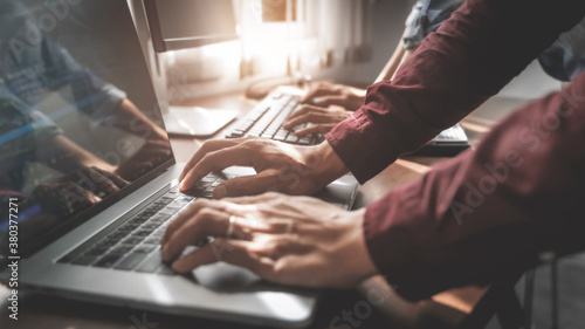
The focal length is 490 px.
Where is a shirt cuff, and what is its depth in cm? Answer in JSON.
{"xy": [362, 145], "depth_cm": 60.2}
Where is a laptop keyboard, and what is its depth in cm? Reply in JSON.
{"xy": [143, 234], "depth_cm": 46.8}
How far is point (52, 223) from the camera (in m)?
0.47
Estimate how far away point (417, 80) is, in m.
0.64
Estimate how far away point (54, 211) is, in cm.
47.2
